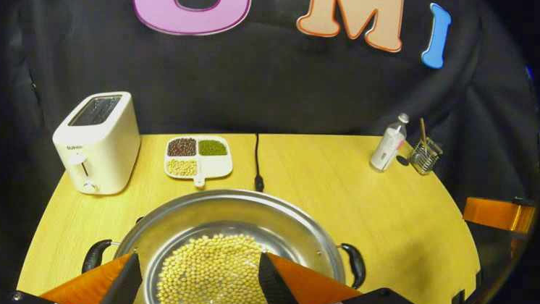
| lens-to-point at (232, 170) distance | 53.4 cm. |
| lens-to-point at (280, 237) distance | 33.8 cm. |
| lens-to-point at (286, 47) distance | 57.3 cm. |
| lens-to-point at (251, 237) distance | 33.3 cm. |
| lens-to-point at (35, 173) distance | 39.5 cm. |
